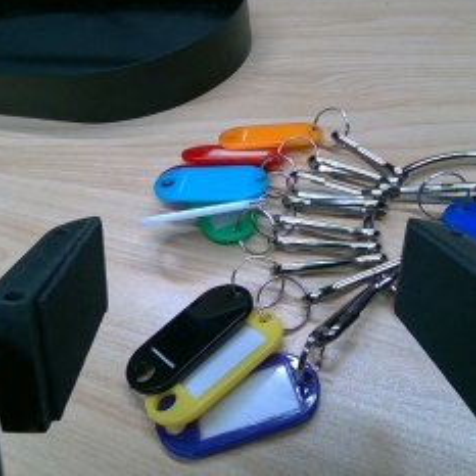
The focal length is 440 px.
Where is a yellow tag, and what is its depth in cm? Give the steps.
Pixel: (176, 407)
Edge pixels: (156, 420), (278, 321)
Apparent size = √((278 - 156)² + (420 - 321)²) = 157 px
Physical size ≈ 4.6 cm
Distance from the camera = focal length · physical size / apparent size = 440 · 4.6 / 157 = 12.9 cm
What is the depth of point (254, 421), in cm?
12.1
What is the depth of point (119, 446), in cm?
12.5
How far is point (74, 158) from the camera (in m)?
0.226
